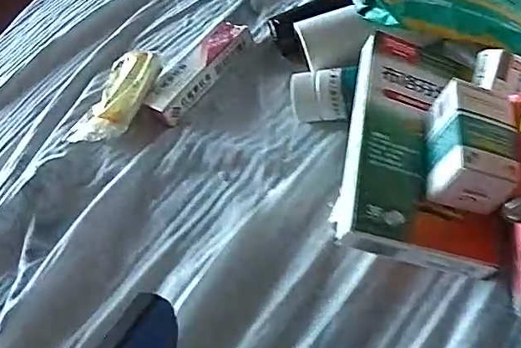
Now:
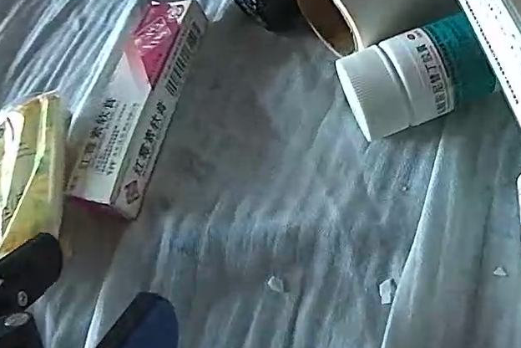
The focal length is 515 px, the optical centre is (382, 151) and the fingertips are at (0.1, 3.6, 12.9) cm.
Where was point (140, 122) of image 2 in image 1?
[193, 80]
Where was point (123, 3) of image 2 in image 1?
[215, 19]
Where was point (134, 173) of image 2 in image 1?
[180, 103]
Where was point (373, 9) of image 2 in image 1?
[325, 54]
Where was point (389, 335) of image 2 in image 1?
[256, 211]
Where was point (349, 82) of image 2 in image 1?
[292, 85]
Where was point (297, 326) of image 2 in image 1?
[221, 198]
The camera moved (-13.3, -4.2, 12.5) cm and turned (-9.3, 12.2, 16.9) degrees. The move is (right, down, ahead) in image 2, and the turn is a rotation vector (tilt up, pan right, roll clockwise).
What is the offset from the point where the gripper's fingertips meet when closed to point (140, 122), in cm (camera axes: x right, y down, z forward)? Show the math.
Same point in image 1: (193, 80)
Lens distortion: significant, but it mostly cancels in the depth
With the camera's turn undone = (193, 80) rotated by (9.3, -12.2, -16.9) degrees = (21, 65)
Shift in x = 21 - 140 = -119 px
Pixels from centre = 21 - 382 = -361 px
Depth = (focal length · move right - pixels from centre · move ahead) / shift = (515 · (-13.3) - (-361) · 12.5) / (-119) = (-6849.5 - (-4512.5)) / (-119) = -2337 / (-119) = 19.6 cm
Right of the camera ≈ -10.0 cm
Down from the camera ≈ -1.2 cm
Offset = (right, down, depth) - fingertips = (-10.0, -1.2, 19.6) - (0.1, 3.6, 12.9) = (-10.1, -4.8, 6.7) cm
If I closed now, would that point be between the fingertips? no
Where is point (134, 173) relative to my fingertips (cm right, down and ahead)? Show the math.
Same point in image 1: (180, 103)
Lens distortion: significant, but it mostly cancels in the depth
With the camera's turn undone = (180, 103) rotated by (9.3, -12.2, -16.9) degrees = (15, 95)
Shift in x = 15 - 134 = -119 px
Pixels from centre = 15 - 382 = -367 px
Depth = (focal length · move right - pixels from centre · move ahead) / shift = (515 · (-13.3) - (-367) · 12.5) / (-119) = (-6849.5 - (-4587.5)) / (-119) = -2262 / (-119) = 19.0 cm
Right of the camera ≈ -10.0 cm
Down from the camera ≈ 0.9 cm
Offset = (right, down, depth) - fingertips = (-10.0, 0.9, 19.0) - (0.1, 3.6, 12.9) = (-10.1, -2.7, 6.1) cm
If I closed now, would that point be between the fingertips? no
